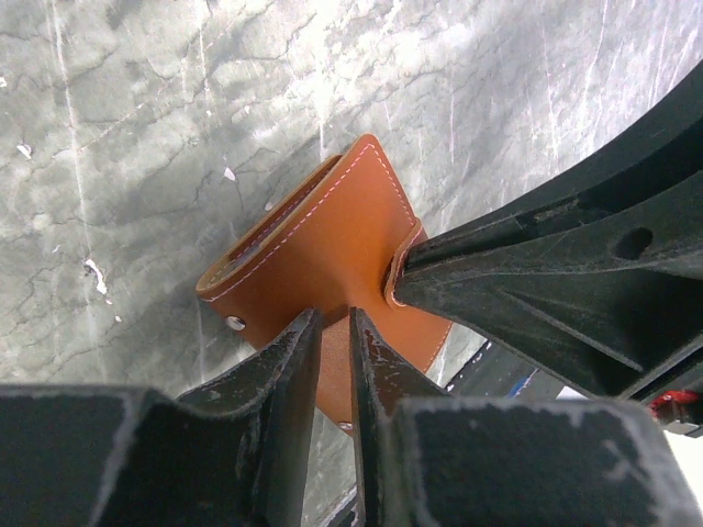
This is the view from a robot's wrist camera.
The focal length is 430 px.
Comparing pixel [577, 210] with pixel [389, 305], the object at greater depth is pixel [389, 305].
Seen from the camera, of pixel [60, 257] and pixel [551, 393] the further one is pixel [551, 393].
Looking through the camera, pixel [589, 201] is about 4.8 in away.
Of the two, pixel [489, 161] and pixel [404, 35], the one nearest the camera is pixel [404, 35].
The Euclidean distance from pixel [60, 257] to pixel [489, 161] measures 7.7 in.
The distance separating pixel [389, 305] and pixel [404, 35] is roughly 4.2 in.
